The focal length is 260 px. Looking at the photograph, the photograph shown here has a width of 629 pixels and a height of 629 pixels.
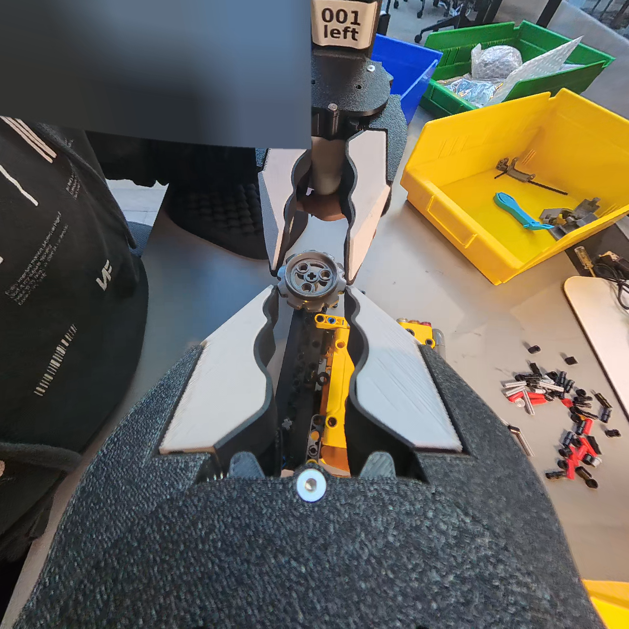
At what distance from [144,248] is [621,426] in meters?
0.56

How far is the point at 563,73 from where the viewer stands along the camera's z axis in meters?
0.44

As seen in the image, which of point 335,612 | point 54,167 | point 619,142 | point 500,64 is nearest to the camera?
point 335,612

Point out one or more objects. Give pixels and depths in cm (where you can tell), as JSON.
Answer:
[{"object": "green bin", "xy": [527, 51]}, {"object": "blue bin", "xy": [405, 64], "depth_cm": 47.2}]

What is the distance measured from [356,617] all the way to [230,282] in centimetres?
31.1

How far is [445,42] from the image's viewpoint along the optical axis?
515 millimetres

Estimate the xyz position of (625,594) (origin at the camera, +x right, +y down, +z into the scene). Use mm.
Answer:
(184, 166, 156)

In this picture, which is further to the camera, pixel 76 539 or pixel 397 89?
pixel 397 89

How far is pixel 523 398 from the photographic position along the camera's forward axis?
10.56 inches

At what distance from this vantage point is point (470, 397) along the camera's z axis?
7.5cm

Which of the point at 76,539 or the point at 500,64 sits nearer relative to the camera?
the point at 76,539

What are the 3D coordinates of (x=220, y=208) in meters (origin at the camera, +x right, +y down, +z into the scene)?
(-0.123, -0.140, 0.348)

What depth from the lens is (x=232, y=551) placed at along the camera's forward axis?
0.141 feet

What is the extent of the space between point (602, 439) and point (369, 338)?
0.32m

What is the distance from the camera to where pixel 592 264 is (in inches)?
14.40

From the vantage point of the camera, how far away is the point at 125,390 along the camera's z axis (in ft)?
0.81

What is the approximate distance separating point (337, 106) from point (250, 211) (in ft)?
0.67

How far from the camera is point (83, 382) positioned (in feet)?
0.68
